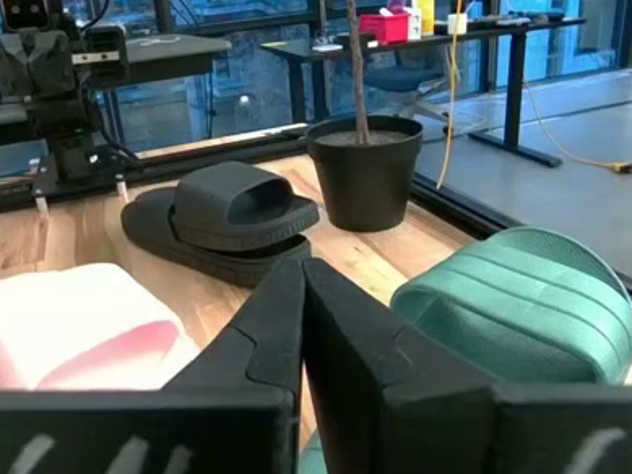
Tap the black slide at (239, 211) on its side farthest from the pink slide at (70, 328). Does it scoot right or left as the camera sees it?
left
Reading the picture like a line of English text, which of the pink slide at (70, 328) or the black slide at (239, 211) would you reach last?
the black slide
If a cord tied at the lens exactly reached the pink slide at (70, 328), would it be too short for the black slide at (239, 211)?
yes
